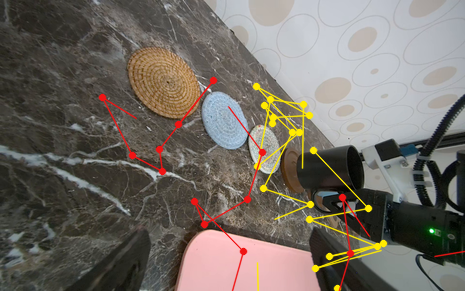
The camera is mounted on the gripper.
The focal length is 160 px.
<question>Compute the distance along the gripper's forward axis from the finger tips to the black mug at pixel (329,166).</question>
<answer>Approximately 190 millimetres.</answer>
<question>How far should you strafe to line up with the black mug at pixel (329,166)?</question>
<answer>Right by 187 millimetres.</answer>
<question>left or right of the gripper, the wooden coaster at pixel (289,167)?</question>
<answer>Right.</answer>
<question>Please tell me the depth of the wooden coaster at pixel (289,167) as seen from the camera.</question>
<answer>Approximately 406 millimetres.</answer>
